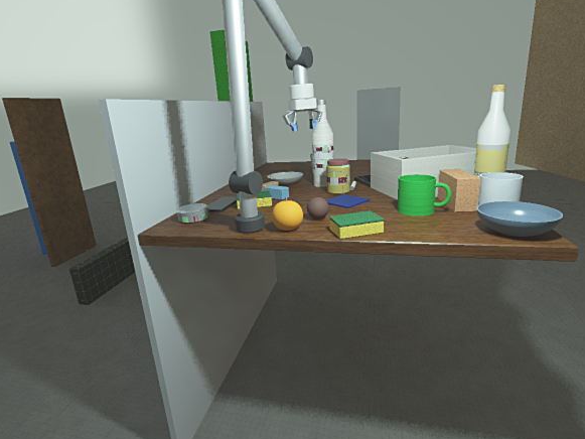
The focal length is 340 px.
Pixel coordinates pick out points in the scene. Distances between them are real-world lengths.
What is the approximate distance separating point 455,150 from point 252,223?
77.7cm

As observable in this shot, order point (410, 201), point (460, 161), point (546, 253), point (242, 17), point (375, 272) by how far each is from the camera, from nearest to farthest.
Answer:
point (546, 253)
point (242, 17)
point (410, 201)
point (460, 161)
point (375, 272)

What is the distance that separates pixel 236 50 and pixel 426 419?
1260 millimetres

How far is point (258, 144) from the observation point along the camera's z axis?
174.0 centimetres

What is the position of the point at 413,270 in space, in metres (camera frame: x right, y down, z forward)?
(0.762, 0.319, 2.160)

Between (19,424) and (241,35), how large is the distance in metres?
1.524

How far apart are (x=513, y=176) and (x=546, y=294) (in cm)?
134.2

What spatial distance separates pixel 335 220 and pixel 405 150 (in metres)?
0.535

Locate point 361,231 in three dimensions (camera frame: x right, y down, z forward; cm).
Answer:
(15.1, 2.4, 74.1)

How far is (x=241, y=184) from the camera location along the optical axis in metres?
0.774

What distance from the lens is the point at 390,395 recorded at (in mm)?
1260

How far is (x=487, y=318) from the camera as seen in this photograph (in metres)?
1.656

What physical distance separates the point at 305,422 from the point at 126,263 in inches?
65.24

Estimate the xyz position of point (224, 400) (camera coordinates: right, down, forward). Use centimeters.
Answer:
(-25.8, 67.6, 127.5)

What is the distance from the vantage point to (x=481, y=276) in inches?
80.35

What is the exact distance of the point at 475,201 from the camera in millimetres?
851

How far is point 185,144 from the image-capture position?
3.467 feet

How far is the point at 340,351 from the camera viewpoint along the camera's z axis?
1490mm

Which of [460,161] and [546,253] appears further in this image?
[460,161]

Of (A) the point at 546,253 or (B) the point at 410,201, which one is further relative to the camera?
(B) the point at 410,201

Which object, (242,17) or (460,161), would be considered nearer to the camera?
(242,17)

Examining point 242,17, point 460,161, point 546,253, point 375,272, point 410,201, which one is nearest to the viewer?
point 546,253

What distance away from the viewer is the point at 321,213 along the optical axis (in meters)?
0.847
